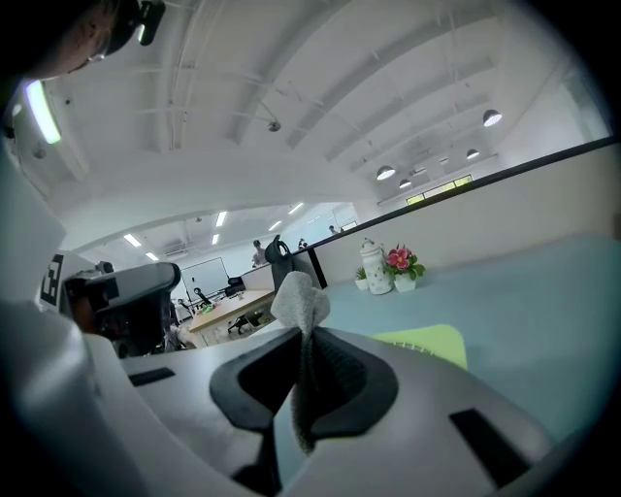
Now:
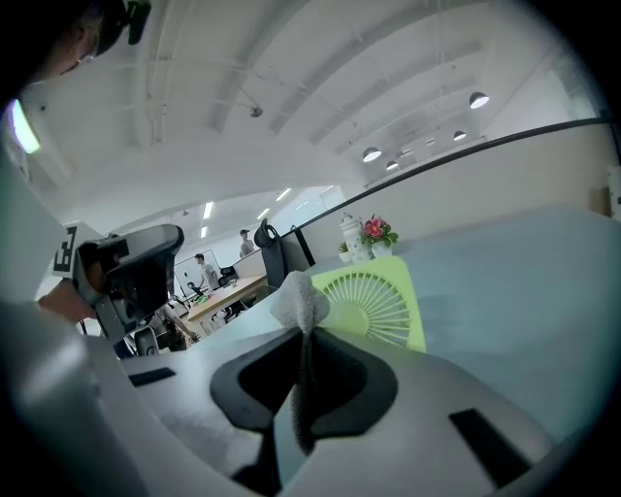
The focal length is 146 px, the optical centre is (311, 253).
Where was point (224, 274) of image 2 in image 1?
[232, 284]
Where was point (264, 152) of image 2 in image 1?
[280, 166]
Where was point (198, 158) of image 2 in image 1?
[215, 167]
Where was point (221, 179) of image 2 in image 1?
[236, 189]
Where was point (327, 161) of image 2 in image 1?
[341, 178]
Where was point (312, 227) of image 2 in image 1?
[327, 248]
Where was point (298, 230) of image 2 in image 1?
[311, 249]
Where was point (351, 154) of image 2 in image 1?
[365, 172]
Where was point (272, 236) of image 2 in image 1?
[283, 253]
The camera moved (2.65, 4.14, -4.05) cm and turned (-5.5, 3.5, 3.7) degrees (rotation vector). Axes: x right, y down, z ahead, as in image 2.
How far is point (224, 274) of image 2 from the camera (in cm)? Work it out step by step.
Same point in image 1: (232, 284)
Lens distortion: too large to triangulate
Depth by eye ≈ 226.2 cm
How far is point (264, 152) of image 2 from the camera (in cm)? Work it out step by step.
Same point in image 1: (280, 166)
Lens distortion: too large to triangulate
Depth by eye ≈ 276.0 cm
